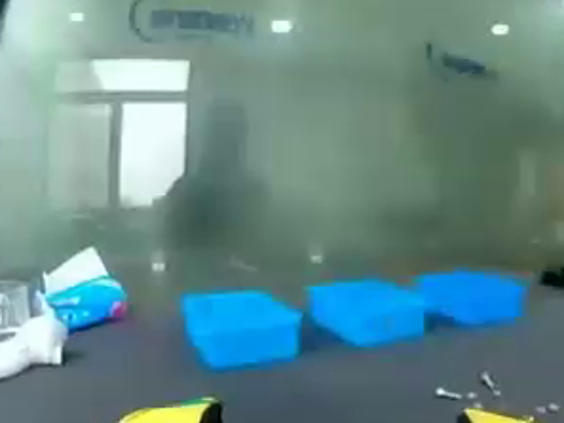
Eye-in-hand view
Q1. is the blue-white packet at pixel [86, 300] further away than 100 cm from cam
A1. no

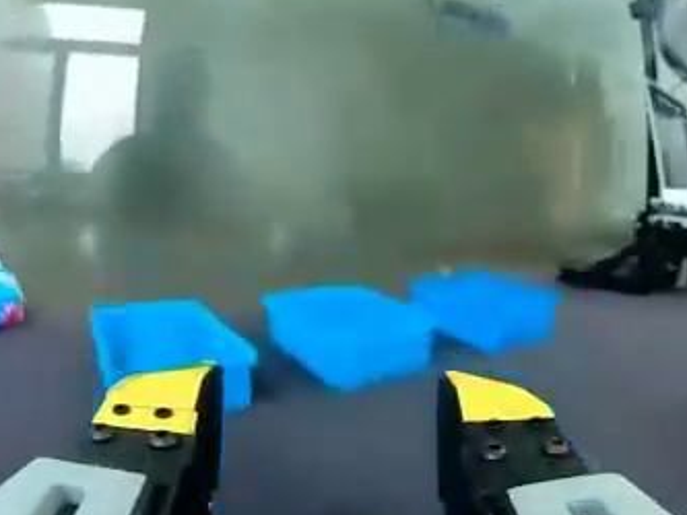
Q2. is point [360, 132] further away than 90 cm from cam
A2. no

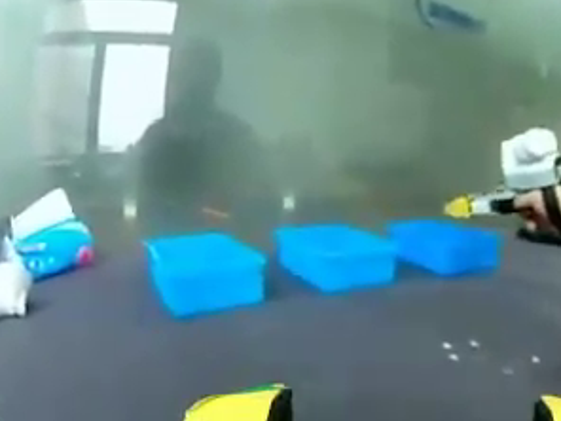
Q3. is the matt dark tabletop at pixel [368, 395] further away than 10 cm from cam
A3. yes

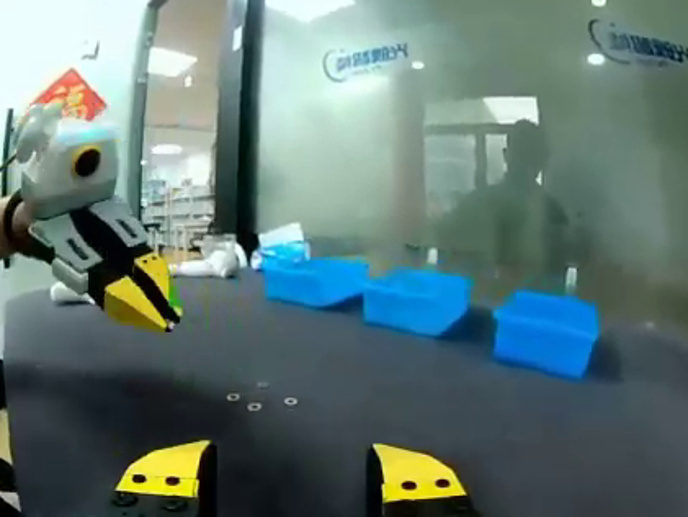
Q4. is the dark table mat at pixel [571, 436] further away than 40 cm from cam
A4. no

